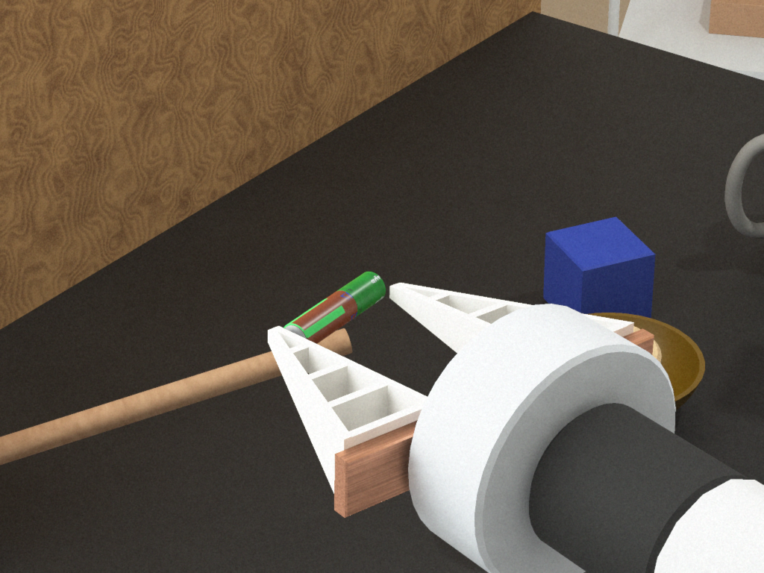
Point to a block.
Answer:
(599, 269)

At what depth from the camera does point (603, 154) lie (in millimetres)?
1517

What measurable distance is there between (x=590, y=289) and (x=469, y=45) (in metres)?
0.405

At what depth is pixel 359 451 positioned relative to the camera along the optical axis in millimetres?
623

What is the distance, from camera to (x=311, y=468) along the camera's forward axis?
1.209 meters

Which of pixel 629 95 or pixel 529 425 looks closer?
pixel 529 425

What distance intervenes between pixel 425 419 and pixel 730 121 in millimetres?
973

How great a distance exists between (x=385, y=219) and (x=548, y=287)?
0.476ft

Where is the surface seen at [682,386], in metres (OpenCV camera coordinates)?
(0.170, 0.056, 1.249)

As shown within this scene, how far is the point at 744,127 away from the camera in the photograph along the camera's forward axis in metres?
1.548

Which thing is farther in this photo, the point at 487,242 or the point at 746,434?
the point at 487,242

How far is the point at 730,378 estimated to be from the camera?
1281mm

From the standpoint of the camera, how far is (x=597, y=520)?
1.962ft

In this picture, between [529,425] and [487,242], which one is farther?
[487,242]

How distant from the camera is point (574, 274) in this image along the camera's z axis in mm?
1306

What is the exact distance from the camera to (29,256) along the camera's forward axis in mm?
1332

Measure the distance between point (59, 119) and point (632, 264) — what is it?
0.352 m

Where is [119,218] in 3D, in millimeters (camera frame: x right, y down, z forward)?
(-166, -43, 1390)
